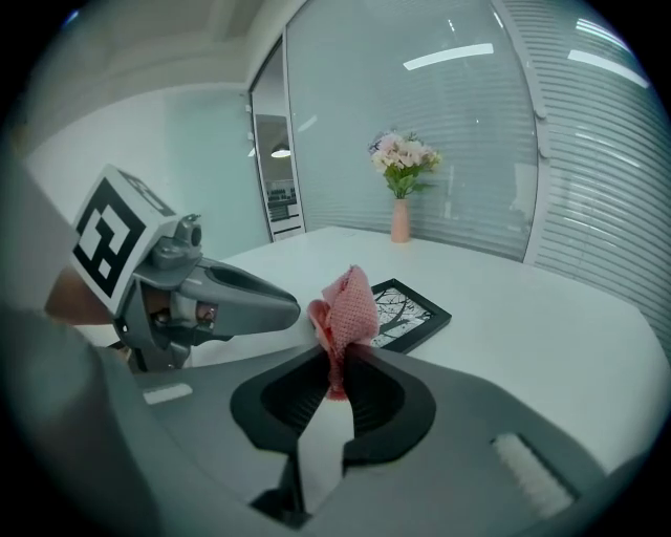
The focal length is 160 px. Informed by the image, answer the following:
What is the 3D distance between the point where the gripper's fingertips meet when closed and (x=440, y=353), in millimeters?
130

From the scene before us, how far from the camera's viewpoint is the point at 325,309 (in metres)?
0.11

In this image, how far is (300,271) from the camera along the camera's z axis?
1.145ft

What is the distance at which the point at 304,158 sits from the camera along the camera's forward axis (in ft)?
2.57

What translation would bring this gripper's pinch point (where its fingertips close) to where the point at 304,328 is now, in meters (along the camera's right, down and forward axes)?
(-0.035, 0.031, 0.092)

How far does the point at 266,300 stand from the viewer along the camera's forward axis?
0.401ft

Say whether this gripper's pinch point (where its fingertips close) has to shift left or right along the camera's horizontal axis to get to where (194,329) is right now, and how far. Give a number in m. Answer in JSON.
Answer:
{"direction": "left", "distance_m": 0.103}

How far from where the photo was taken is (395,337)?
0.521ft

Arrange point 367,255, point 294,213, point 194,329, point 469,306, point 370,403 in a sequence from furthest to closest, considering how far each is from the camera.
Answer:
point 294,213 > point 367,255 > point 469,306 > point 194,329 > point 370,403

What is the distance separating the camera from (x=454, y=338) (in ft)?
0.49

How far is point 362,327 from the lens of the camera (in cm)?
10.0

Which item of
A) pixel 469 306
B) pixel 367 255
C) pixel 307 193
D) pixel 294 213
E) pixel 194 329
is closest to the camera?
pixel 194 329

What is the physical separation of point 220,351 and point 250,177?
1.80 metres

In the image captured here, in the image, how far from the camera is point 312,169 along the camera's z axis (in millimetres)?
765

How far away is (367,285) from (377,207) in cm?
53.9

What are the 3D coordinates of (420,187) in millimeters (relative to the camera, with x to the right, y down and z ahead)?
(228, -211, 374)

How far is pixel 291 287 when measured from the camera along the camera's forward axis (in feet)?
0.95

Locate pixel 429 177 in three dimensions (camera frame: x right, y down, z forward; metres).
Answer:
(0.275, -0.260, 0.396)

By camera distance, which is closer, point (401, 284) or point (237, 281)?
point (237, 281)

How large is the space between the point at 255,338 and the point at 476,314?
12.03 inches

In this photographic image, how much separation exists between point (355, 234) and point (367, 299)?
0.50m

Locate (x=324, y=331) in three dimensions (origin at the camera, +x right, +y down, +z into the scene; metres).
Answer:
(-0.008, 0.045, 0.101)

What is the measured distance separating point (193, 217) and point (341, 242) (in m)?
1.58

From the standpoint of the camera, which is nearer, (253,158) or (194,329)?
(194,329)

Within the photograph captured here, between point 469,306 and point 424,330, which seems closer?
point 424,330

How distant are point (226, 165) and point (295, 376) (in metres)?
1.92

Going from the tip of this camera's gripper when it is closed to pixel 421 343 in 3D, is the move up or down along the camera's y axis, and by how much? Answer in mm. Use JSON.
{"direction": "down", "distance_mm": 34}
